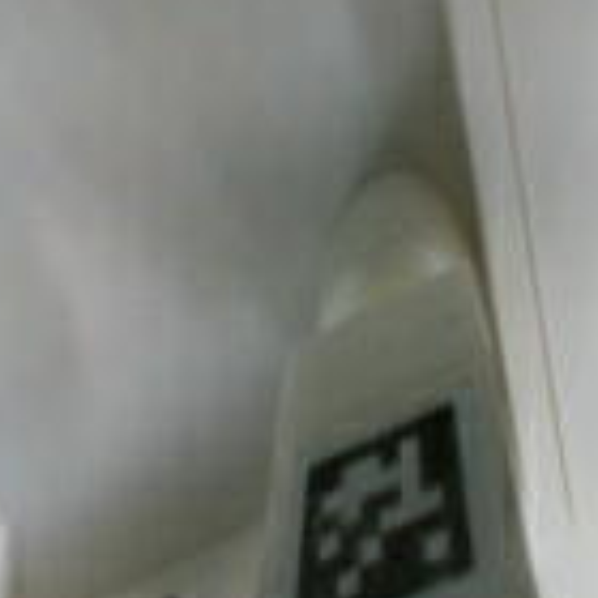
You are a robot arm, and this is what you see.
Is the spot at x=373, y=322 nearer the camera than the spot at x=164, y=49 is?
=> Yes
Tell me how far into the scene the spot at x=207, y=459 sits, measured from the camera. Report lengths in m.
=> 0.160m
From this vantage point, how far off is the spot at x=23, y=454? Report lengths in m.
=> 0.165m
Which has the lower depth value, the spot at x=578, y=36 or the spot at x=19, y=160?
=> The spot at x=578, y=36
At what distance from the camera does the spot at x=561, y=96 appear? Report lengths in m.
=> 0.108m
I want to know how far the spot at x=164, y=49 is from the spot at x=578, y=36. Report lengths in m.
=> 0.081m
